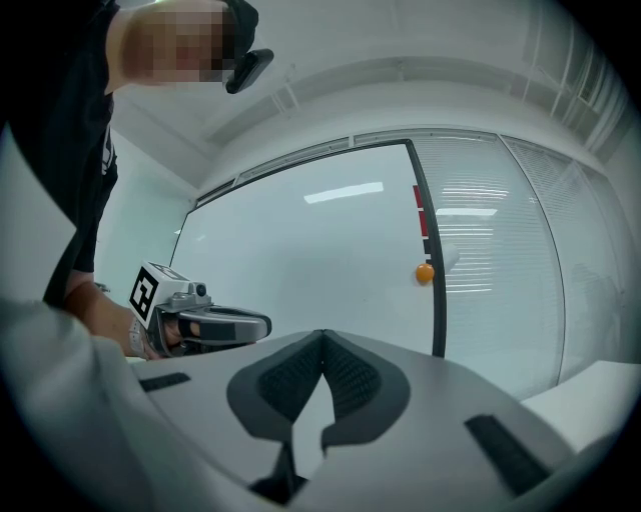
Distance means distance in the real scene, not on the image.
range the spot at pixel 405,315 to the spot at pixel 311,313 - 16.4 cm
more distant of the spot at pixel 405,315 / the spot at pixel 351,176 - the spot at pixel 351,176
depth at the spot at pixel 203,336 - 12.9 cm
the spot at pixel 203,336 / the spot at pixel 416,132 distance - 136.4 cm
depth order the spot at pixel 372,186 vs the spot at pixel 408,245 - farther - the spot at pixel 372,186
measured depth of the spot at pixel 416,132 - 76.3 cm
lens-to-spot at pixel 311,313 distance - 27.6 cm
